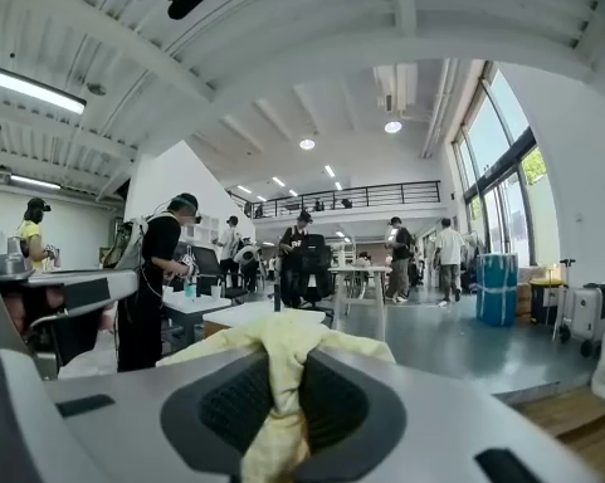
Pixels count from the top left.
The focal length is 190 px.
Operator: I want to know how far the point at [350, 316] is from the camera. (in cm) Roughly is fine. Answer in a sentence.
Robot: The camera is separated from the point at [350, 316] by 273 cm.
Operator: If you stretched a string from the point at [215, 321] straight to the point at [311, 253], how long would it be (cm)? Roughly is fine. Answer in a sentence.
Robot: The distance separating the point at [215, 321] and the point at [311, 253] is roughly 164 cm.
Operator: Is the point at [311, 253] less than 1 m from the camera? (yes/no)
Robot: no
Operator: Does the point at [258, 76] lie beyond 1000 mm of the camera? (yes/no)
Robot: yes
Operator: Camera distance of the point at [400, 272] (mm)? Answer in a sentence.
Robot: From the viewpoint of this photo, the point at [400, 272] is 3809 mm away.
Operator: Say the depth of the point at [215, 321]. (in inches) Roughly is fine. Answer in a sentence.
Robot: Along the camera's viewing axis, the point at [215, 321] is 37 in out.
